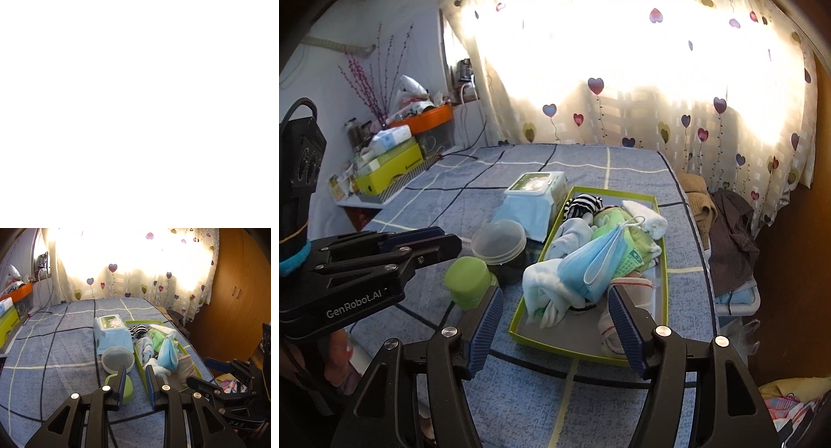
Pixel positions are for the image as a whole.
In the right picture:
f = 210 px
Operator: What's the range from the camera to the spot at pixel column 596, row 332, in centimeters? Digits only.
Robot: 20.8
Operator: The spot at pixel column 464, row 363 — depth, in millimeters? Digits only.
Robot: 62
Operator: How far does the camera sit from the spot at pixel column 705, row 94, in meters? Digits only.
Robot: 0.472
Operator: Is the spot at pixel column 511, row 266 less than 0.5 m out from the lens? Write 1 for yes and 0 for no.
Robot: 1
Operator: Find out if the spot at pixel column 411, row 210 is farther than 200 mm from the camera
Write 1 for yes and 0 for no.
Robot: 1
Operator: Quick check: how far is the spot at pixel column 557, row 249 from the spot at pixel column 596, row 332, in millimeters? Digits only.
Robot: 107
